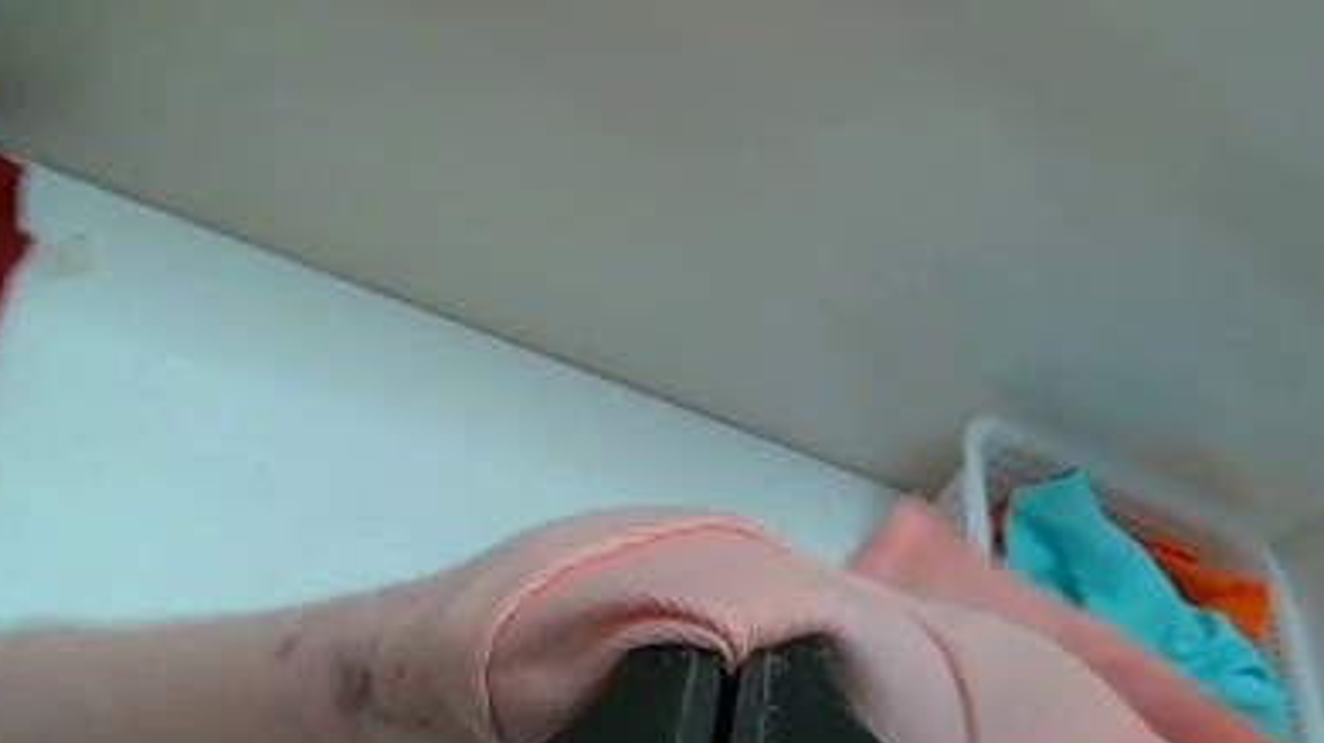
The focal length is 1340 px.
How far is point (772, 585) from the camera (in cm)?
14.0
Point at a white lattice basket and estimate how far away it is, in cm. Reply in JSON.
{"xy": [1003, 459], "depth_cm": 94.2}
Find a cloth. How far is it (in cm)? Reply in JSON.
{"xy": [1071, 547], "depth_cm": 96.8}
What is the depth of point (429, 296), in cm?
80.3
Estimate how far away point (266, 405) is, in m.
0.696
